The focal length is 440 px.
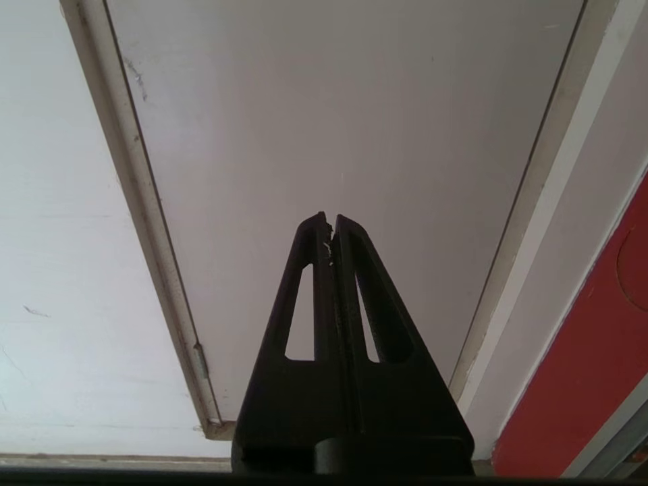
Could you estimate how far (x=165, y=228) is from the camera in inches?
24.58

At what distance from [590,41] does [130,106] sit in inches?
20.34

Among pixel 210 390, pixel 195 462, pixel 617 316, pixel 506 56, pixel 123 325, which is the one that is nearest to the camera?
pixel 506 56

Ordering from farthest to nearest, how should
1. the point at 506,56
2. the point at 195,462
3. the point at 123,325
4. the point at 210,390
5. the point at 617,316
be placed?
the point at 195,462
the point at 210,390
the point at 123,325
the point at 617,316
the point at 506,56

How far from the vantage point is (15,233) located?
0.585 meters

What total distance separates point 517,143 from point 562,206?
10.2cm

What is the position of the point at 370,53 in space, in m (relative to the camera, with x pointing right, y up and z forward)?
(0.050, 0.207, 0.486)

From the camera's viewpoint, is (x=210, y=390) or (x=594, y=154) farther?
(x=210, y=390)

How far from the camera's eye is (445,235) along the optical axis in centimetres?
64.5

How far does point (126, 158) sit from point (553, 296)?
63.9cm

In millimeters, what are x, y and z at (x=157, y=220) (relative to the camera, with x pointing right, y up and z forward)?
(-239, 33, 615)

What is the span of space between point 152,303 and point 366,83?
0.457 meters

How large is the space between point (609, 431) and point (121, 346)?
752 mm

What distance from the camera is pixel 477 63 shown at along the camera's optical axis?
498 mm

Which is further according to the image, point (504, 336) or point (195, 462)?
point (195, 462)

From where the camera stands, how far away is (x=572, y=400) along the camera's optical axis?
0.683m

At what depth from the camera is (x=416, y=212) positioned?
61.9cm

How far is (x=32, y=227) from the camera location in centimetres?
57.9

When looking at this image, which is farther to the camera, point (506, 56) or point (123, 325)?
point (123, 325)

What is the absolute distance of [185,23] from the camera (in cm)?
45.7

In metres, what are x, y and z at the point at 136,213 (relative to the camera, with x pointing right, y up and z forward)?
(-0.258, 0.040, 0.584)

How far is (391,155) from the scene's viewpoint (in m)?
0.562

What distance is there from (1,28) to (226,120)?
0.802 feet
